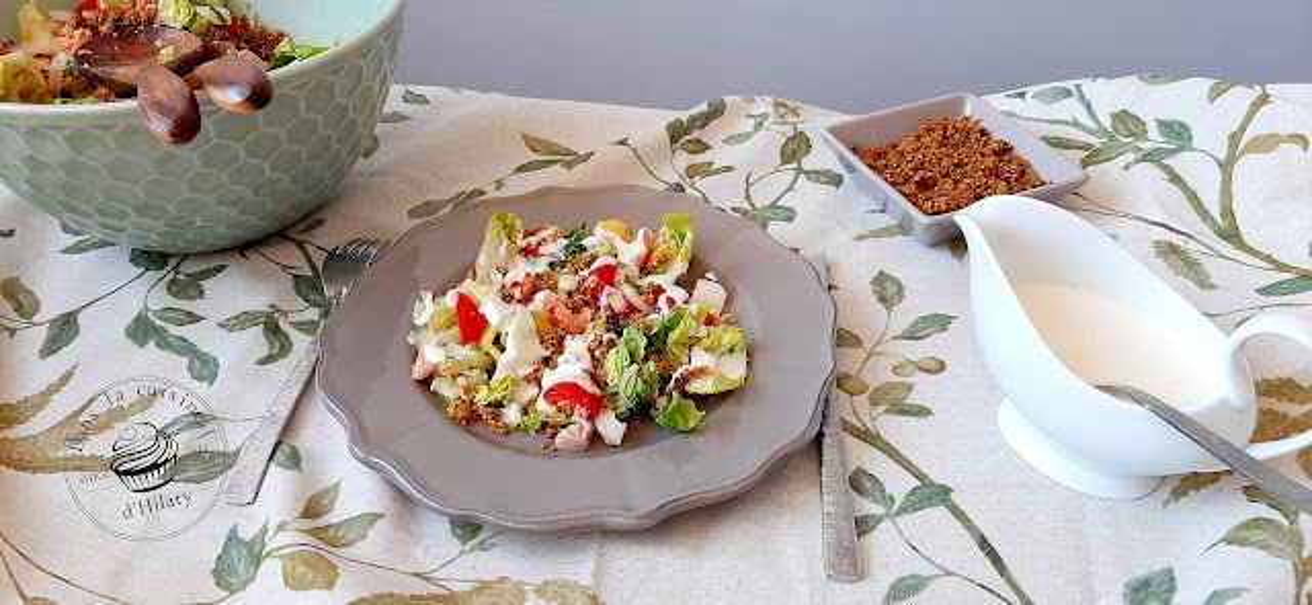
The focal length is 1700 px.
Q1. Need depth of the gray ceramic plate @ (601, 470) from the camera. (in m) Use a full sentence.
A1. In camera coordinates, the gray ceramic plate @ (601, 470) has a depth of 0.851 m.

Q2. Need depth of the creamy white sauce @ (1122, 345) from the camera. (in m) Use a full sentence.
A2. In camera coordinates, the creamy white sauce @ (1122, 345) has a depth of 0.883 m.

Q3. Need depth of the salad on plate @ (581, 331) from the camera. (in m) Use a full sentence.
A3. In camera coordinates, the salad on plate @ (581, 331) has a depth of 0.915 m.

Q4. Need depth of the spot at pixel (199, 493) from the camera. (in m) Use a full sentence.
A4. In camera coordinates, the spot at pixel (199, 493) has a depth of 0.876 m.

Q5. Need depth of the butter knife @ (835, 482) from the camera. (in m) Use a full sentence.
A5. In camera coordinates, the butter knife @ (835, 482) has a depth of 0.868 m.

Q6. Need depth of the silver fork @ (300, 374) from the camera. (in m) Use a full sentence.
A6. In camera coordinates, the silver fork @ (300, 374) has a depth of 0.934 m.

